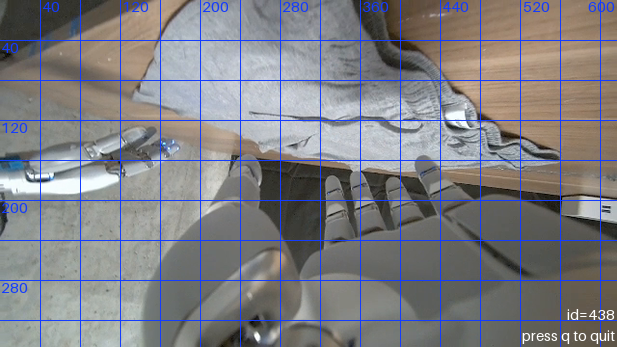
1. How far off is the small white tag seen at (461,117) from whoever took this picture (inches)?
8.5 inches
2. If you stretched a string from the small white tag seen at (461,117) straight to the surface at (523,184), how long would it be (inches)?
18.2 inches
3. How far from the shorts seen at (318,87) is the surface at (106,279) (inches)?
41.5 inches
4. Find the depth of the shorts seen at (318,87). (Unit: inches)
8.6 inches
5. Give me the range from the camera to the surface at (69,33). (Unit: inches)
9.3 inches
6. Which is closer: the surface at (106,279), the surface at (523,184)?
the surface at (523,184)
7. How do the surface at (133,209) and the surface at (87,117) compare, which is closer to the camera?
the surface at (87,117)
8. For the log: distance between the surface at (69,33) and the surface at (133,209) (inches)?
31.0 inches
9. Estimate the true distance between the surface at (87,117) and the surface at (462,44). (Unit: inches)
39.3 inches
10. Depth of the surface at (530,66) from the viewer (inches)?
6.0 inches
